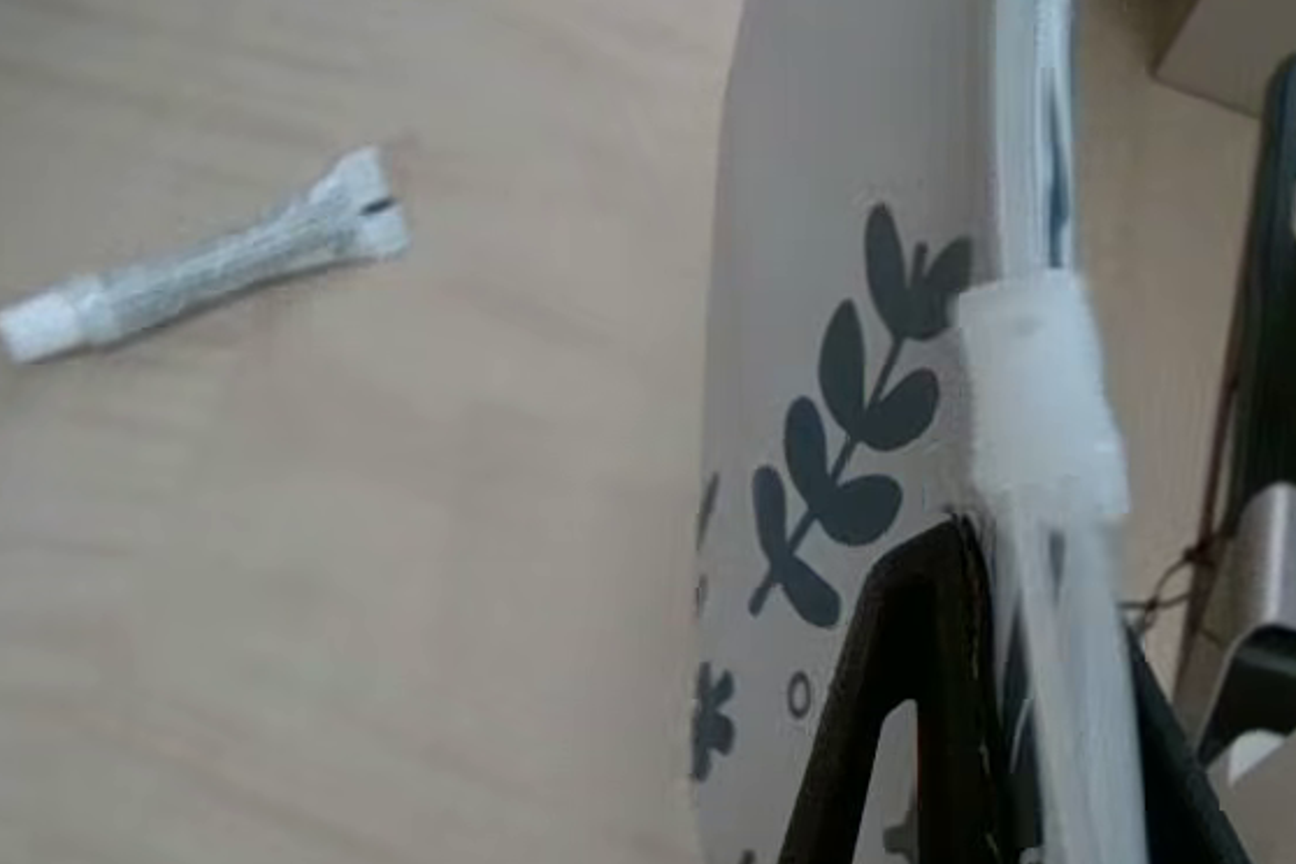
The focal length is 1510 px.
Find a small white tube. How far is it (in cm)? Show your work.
Location: (337, 226)
Endpoints: (15, 361), (392, 196)
Size in the image = sqrt((392 - 15)^2 + (361 - 196)^2) = 412 px
Physical size: about 7.6 cm
Depth = focal length * physical size / size in the image = 1510 * 7.6 / 412 = 27.9 cm
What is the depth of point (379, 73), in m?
0.316
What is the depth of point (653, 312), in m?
0.308
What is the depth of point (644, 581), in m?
0.280
